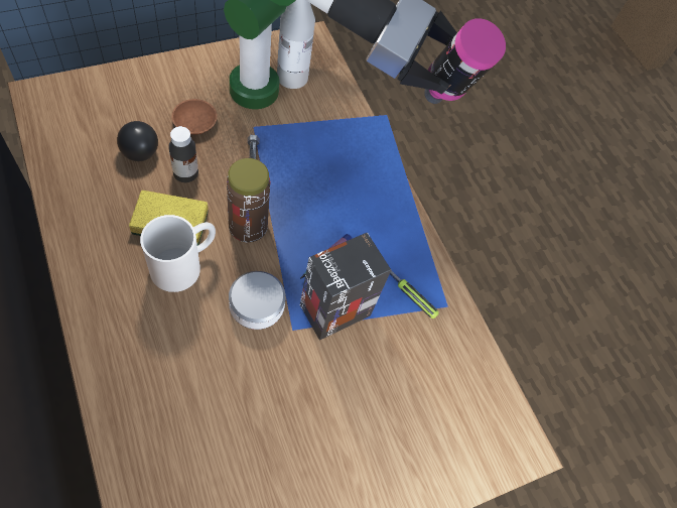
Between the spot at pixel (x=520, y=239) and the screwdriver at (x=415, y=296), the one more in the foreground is the screwdriver at (x=415, y=296).
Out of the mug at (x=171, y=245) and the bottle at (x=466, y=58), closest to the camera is the bottle.
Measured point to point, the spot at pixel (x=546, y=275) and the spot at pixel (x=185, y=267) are 60.6 inches apart.
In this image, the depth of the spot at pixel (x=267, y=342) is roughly 36.8 inches.
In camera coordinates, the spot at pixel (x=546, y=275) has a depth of 84.0 inches.
